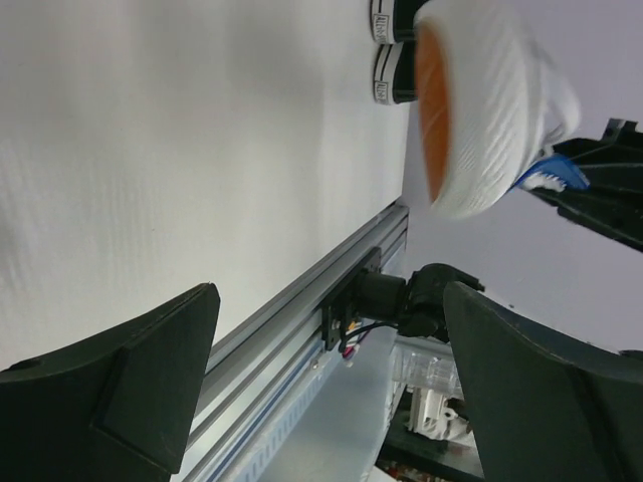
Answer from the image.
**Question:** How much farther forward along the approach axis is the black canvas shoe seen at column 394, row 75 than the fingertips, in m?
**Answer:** Roughly 0.365 meters ahead of the tips.

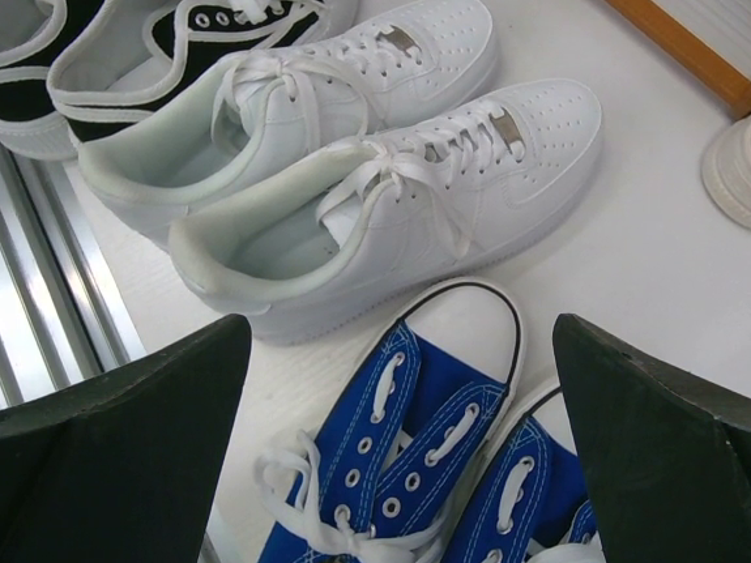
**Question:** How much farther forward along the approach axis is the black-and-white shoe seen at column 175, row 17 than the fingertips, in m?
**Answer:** Roughly 0.235 meters ahead of the tips.

